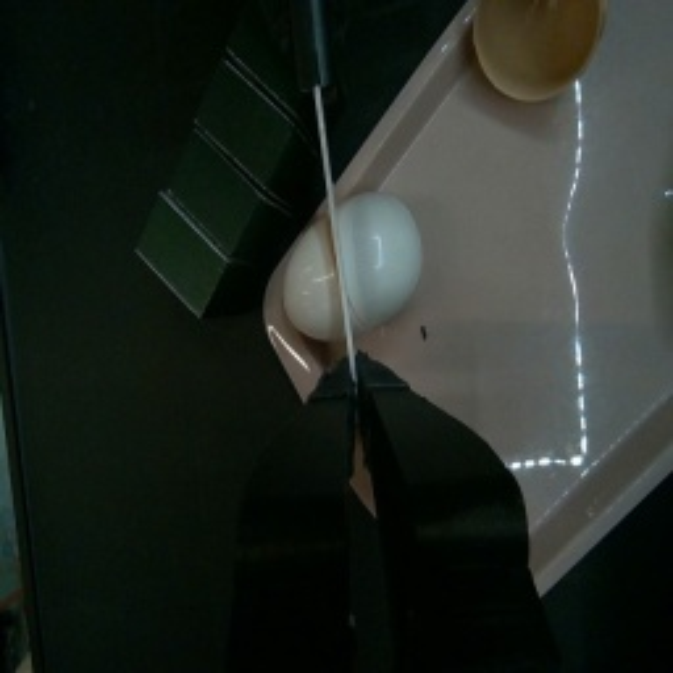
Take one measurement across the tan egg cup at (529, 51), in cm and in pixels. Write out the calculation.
Real size ≈ 4.1 cm
Edge pixels: (477, 51), (592, 51)
Size in pixels = 592 − 477 = 115 px
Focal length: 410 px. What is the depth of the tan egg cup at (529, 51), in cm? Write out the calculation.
Depth = focal length × real size / size in pixels = 410 × 4.1 / 115 = 14.6 cm
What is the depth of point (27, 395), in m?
0.234
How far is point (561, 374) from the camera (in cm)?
17.5
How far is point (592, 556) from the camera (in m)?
0.177
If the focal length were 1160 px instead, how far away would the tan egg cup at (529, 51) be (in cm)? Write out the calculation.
Depth = focal length × real size / size in pixels = 1160 × 4.1 / 115 = 41.4 cm
